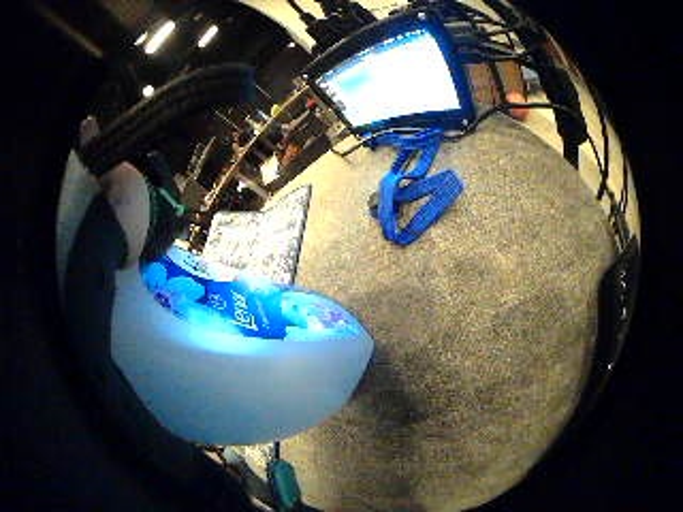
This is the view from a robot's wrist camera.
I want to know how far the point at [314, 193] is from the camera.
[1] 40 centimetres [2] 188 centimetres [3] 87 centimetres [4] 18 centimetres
4
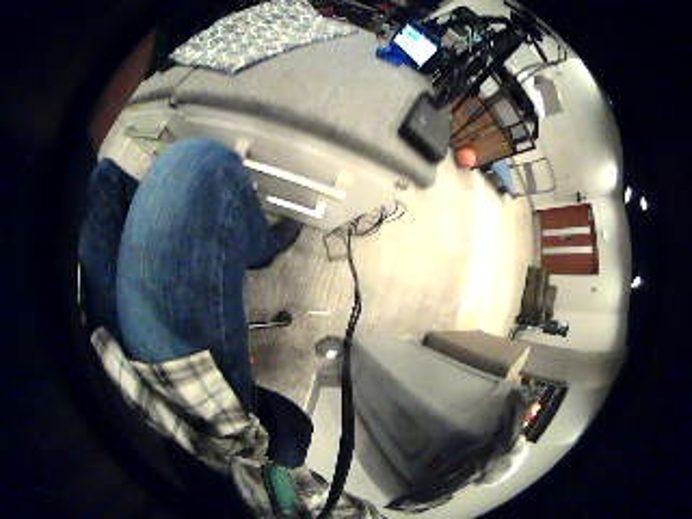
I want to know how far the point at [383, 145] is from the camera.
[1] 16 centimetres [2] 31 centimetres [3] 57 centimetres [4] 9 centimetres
1
